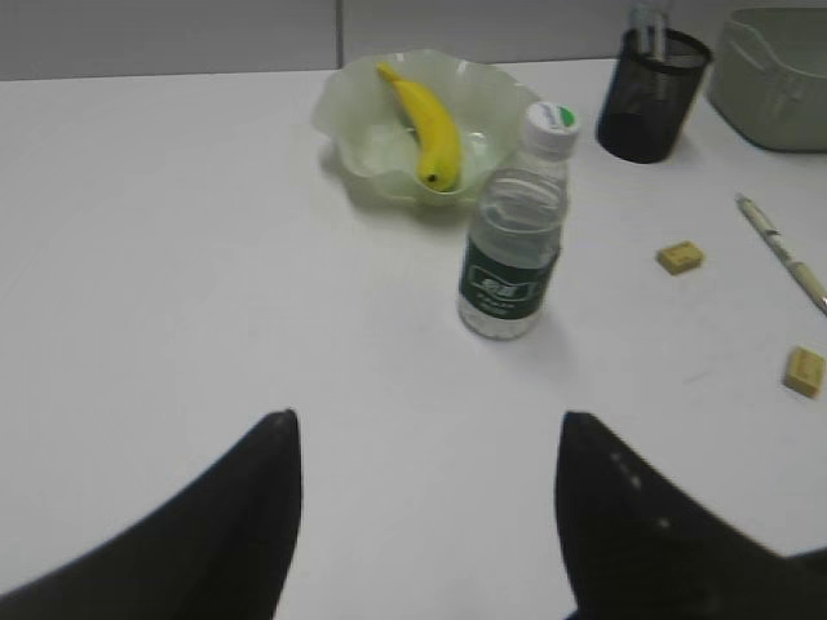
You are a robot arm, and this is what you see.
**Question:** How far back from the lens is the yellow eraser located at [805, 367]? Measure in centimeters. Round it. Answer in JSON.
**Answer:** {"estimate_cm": 45}

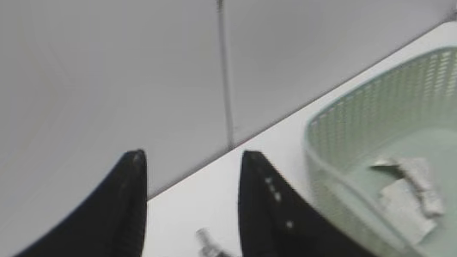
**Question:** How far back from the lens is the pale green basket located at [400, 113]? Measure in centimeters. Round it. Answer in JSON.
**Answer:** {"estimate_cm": 41}

